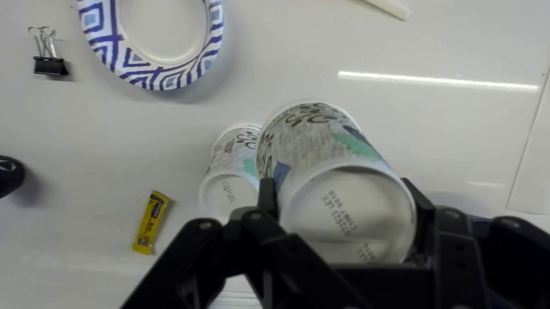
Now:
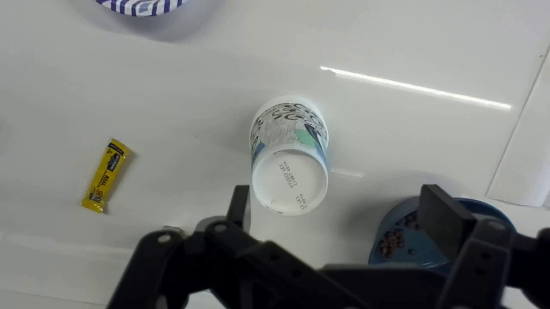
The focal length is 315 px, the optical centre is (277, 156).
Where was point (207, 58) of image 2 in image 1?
[229, 113]
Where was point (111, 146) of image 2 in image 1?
[152, 197]
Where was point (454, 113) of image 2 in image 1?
[465, 136]
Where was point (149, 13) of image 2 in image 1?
[174, 86]
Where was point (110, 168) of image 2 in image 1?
[153, 216]
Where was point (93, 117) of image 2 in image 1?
[135, 174]
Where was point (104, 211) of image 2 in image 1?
[152, 253]
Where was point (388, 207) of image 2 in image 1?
hidden
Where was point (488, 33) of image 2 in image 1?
[487, 61]
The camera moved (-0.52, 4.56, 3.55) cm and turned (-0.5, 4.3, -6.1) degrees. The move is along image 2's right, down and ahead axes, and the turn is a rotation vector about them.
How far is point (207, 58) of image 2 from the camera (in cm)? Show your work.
Match in image 1: (229, 113)
Lens distortion: small
Without the rotation = (229, 113) rotated by (0.5, -4.3, 6.1) degrees = (210, 103)
Disparity in y = 103 − 58 = 45 px
Pixels from centre = 103 − 156 = -53 px
Depth = (focal length × move down − pixels from centre × move ahead) / disparity = (315 × 4.56 − (-53) × 3.55) / 45 = (1436.4 − (-188.15)) / 45 = 1624.55 / 45 = 36.1 cm
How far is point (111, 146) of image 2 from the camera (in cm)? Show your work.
Match in image 1: (152, 197)
Lens distortion: small
Without the rotation = (152, 197) rotated by (0.5, -4.3, 6.1) degrees = (120, 180)
Disparity in y = 180 − 146 = 34 px
Pixels from centre = 180 − 156 = 24 px
Depth = (focal length × move down − pixels from centre × move ahead) / disparity = (315 × 4.56 − 24 × 3.55) / 34 = (1436.4 − 85.2) / 34 = 1351.2 / 34 = 39.7 cm
